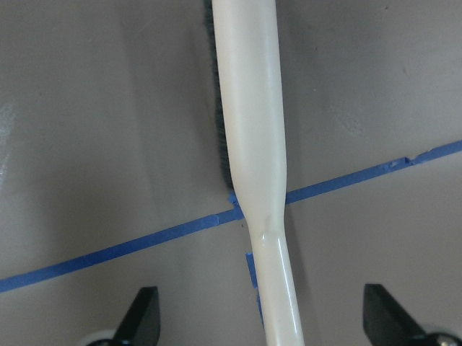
side-to-side offset of the brush handle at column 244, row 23 from fingertips
Answer: Best guess: 0.6 cm left.
vertical offset, wrist-cam image, gripper line to the brush handle
Answer: That's 14.0 cm up, gripper frame.
How far in the gripper's pointing direction does the brush handle lie beyond the fingertips?
Answer: 4.8 cm from the fingertips.
